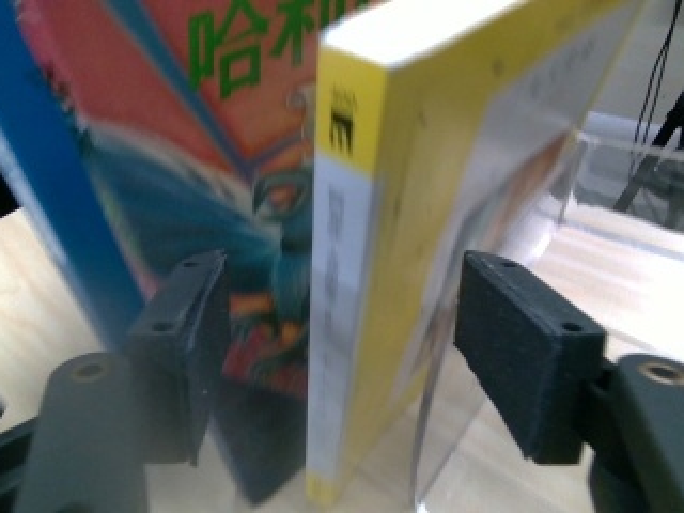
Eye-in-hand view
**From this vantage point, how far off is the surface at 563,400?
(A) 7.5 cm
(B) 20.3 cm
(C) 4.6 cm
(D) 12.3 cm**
(A)

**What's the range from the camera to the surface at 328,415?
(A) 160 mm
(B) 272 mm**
(A)

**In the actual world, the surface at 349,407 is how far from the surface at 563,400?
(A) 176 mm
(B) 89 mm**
(B)

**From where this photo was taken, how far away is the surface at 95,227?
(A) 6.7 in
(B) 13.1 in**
(A)

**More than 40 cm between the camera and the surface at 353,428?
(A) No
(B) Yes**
(A)

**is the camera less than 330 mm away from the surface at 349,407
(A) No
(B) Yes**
(B)

